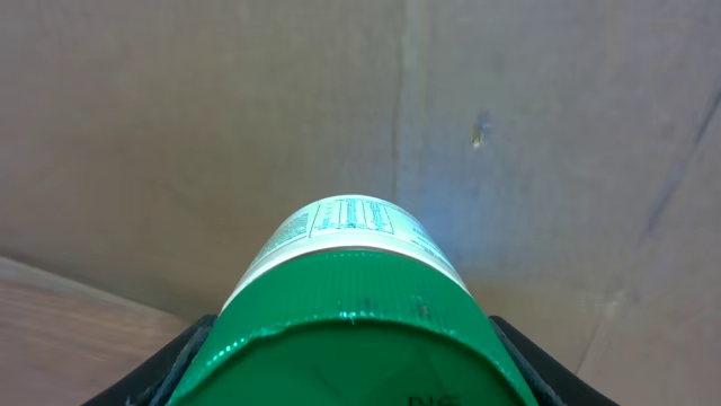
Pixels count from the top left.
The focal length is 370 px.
Input: How far does pixel column 240, row 107 lie from the point of view of this shot in m?
Output: approx. 0.223 metres
Input: depth from camera for pixel column 508, row 157
Give it in m.
Output: approx. 0.195 metres
Input: I want the depth gap: how far behind pixel column 240, row 358 is pixel column 580, row 255 in m?
Output: approx. 0.156 metres
